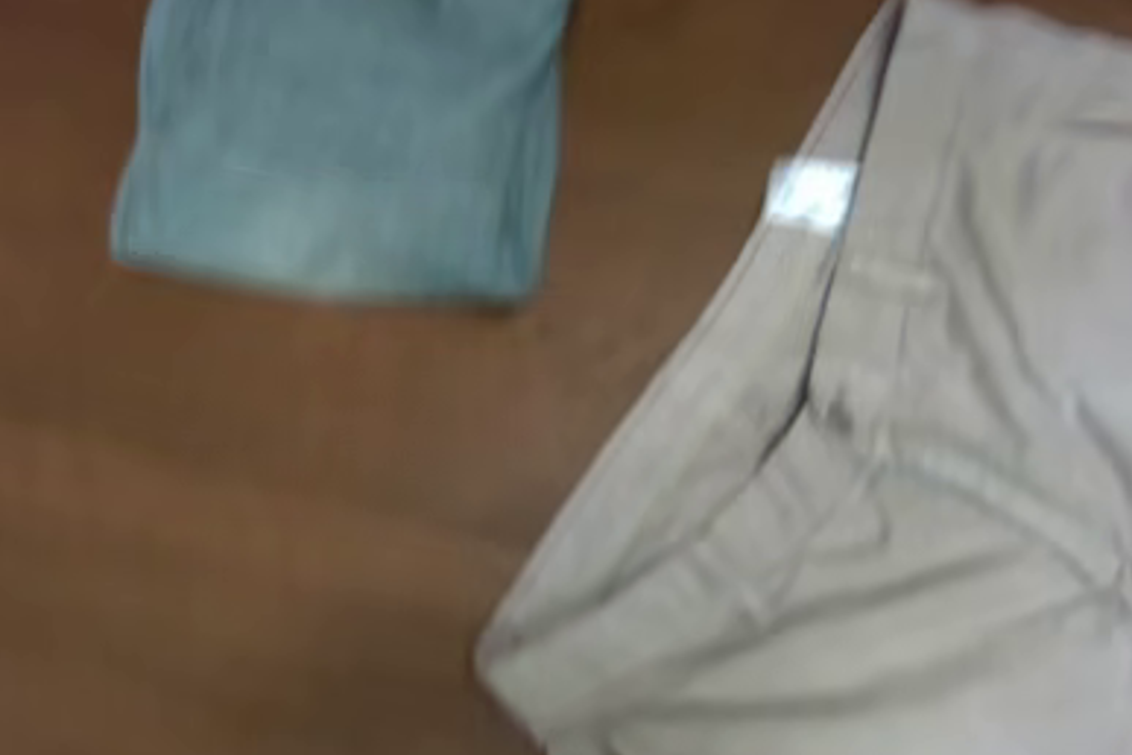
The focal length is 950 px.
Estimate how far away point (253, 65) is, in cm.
49.3
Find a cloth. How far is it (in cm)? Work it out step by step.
Pixel: (337, 174)
Edge pixels: (138, 140), (557, 140)
Apparent size = 557 - 138 = 419 px
Physical size ≈ 21.7 cm
Depth = focal length * physical size / apparent size = 950 * 21.7 / 419 = 49.2 cm
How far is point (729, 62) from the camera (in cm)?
51.3
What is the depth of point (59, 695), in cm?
47.9
